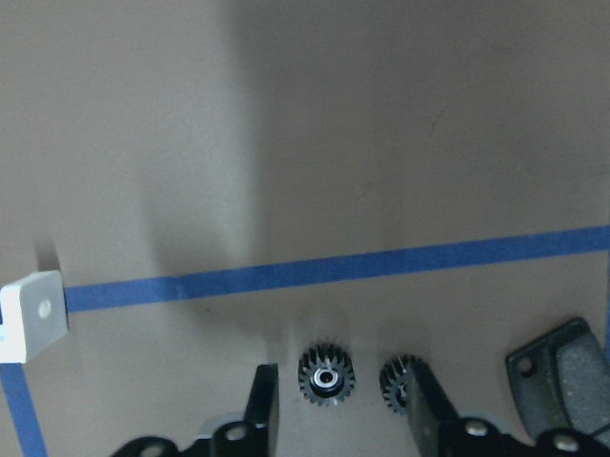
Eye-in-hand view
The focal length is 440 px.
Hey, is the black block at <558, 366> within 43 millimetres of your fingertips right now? No
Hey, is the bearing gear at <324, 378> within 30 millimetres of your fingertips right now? Yes
